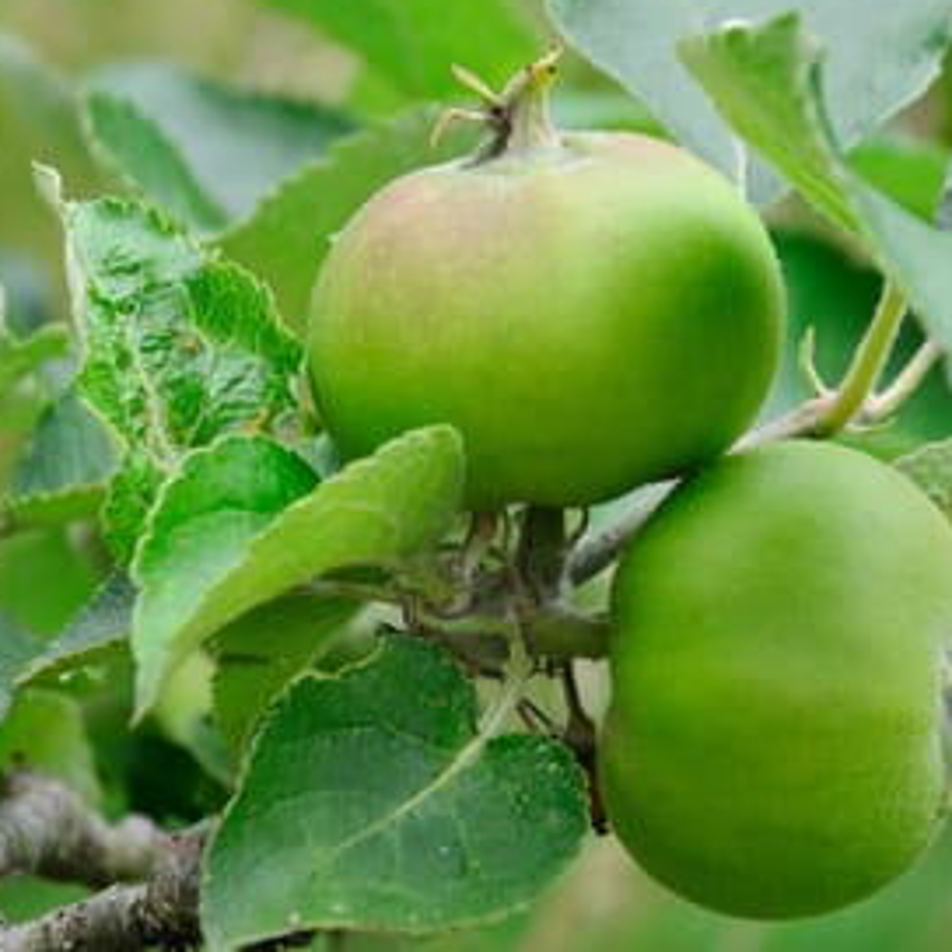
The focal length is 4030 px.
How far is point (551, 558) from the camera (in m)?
0.453
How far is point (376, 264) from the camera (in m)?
0.430
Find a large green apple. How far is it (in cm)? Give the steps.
Location: (551, 316)
Endpoints: (309, 334), (782, 302)
Span in the image = √((782 - 309)² + (334 - 302)²) = 474 px
Physical span ≈ 5.0 cm
Depth = focal length × physical span / span in the image = 4030 × 5.0 / 474 = 42.5 cm
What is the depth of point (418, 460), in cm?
41.5
